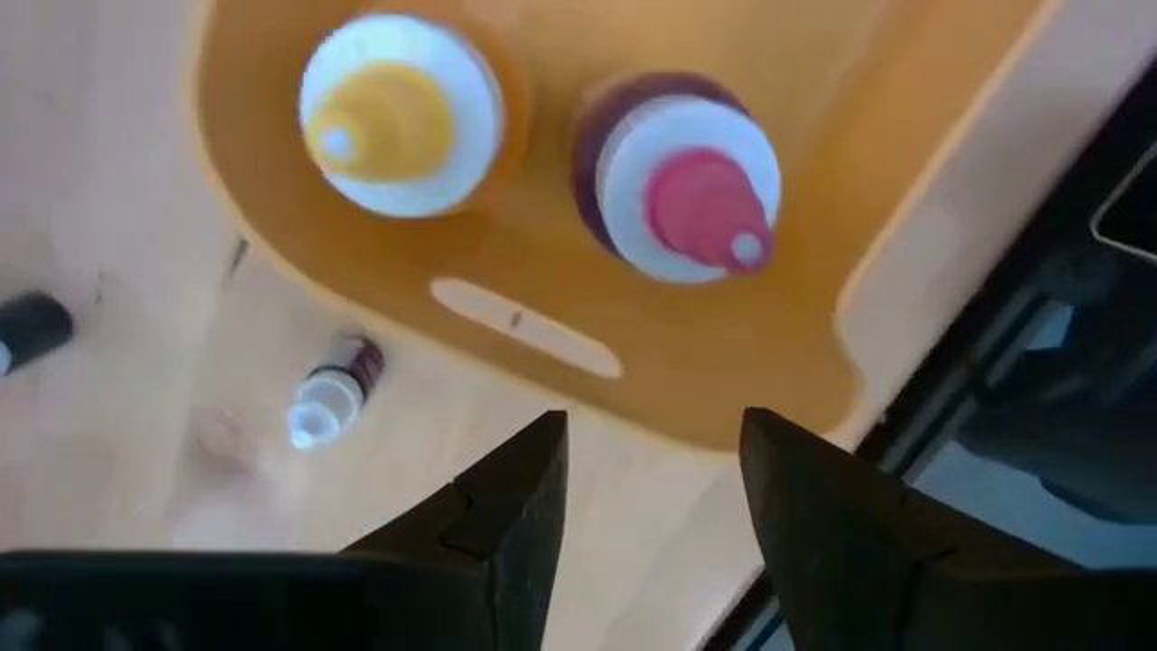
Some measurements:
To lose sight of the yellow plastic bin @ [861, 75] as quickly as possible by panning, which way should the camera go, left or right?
left
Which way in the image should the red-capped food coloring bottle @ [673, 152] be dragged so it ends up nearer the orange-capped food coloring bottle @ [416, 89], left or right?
left
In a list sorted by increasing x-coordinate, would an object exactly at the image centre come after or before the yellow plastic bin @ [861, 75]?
before
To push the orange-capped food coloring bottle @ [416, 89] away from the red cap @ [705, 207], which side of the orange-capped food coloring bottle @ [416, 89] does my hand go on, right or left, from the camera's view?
right
